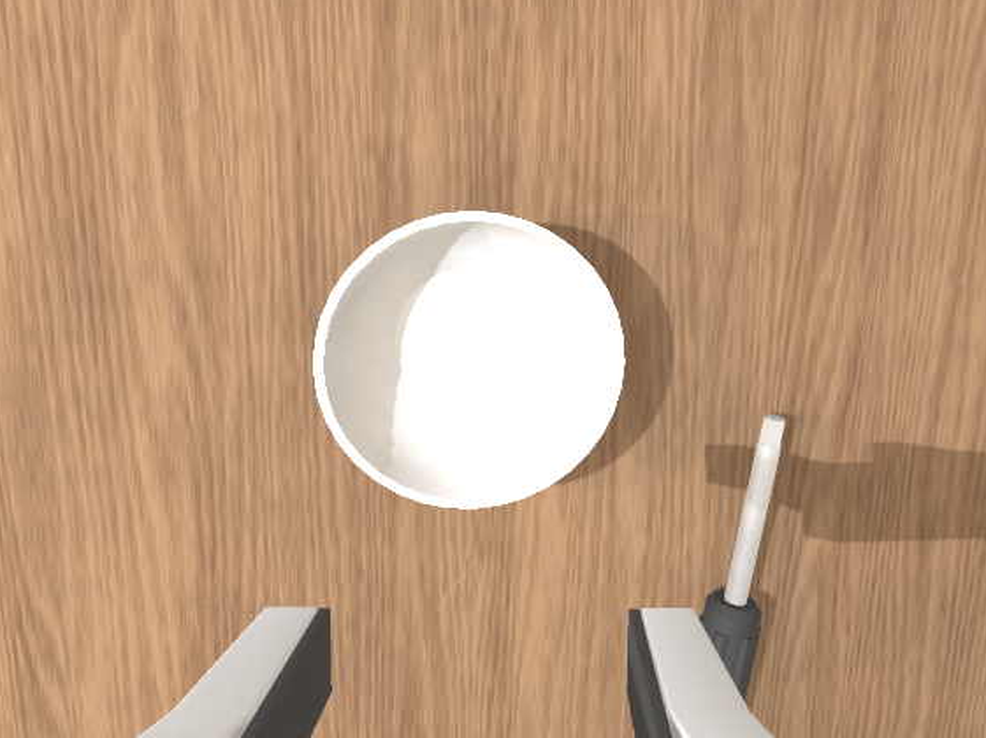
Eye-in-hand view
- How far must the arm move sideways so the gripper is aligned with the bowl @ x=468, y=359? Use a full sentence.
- To line the gripper up with the bowl, it needs to move 17 mm left.
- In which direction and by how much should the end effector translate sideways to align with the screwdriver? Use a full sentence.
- Laterally, the screwdriver lies away from the gripper tips by 83 mm right.
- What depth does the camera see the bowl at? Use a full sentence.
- The distance from the camera to the bowl is 303 mm.
